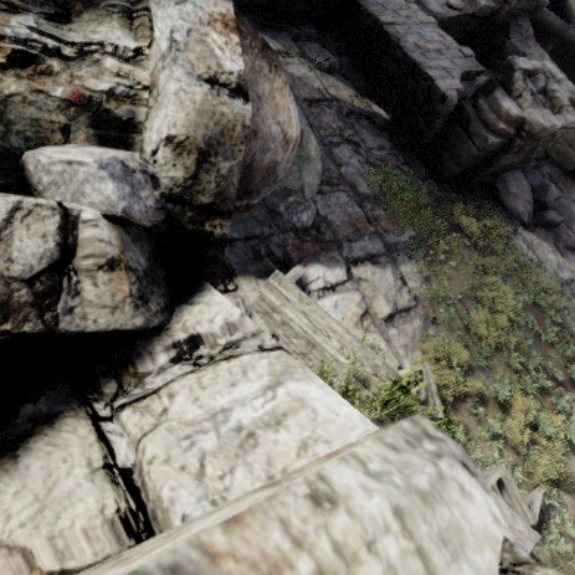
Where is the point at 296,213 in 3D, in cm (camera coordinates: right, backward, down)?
(10, -700, -112)

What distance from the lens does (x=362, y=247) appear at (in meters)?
7.39

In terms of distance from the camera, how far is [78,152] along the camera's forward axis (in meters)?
0.99

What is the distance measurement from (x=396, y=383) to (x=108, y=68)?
530cm

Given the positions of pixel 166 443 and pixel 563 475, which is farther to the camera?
pixel 563 475

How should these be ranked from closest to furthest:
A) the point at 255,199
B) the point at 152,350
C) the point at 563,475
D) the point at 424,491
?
the point at 424,491
the point at 152,350
the point at 255,199
the point at 563,475

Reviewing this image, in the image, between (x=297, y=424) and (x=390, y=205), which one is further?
(x=390, y=205)

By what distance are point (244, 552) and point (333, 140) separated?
8.39 m

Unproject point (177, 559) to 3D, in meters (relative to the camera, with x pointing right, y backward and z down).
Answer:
(-0.13, -0.56, 0.31)

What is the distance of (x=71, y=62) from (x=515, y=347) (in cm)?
786

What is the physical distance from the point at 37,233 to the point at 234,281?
4.97 metres

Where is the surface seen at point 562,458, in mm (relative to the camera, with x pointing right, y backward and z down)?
(3484, -6914, 2149)

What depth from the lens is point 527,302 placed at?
8626 millimetres

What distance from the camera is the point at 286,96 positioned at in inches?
58.9

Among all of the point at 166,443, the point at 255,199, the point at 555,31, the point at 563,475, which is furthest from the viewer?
the point at 555,31

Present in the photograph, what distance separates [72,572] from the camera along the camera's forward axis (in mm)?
770

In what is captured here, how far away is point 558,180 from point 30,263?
44.1 ft

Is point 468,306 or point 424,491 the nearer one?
point 424,491

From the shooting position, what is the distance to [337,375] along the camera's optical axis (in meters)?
5.80

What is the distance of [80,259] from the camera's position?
3.19ft

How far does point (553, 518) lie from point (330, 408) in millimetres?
6877

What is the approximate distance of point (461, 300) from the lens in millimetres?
7838

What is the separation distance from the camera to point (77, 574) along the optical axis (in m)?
0.77
